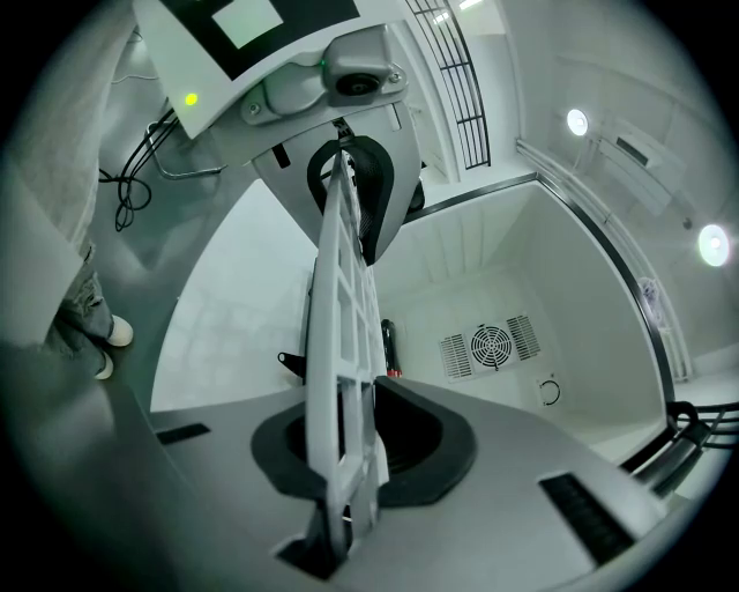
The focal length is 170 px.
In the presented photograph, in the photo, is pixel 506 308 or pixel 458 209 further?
pixel 506 308

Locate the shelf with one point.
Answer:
(341, 302)

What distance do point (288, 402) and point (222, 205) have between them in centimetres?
141.9

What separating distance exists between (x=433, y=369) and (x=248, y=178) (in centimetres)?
176.6

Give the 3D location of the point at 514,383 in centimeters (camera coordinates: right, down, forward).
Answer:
(27.6, 17.1, 25.3)

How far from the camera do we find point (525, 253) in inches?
11.71

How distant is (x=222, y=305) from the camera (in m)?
0.18

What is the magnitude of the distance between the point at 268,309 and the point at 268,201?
21.5 centimetres

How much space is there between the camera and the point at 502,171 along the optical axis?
3.26m

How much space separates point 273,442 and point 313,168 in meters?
0.12

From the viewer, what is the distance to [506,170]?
322.5 centimetres

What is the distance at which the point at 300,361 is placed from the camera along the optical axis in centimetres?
24.0

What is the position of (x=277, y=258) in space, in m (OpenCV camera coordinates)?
(-0.161, -0.061, 0.282)

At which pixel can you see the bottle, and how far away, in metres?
(390, 343), 0.367 metres

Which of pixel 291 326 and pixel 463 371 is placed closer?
pixel 291 326

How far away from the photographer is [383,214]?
116 mm

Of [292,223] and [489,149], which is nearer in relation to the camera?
[292,223]

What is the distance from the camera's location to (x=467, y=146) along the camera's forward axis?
3.19 m

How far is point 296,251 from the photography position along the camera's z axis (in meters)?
0.33
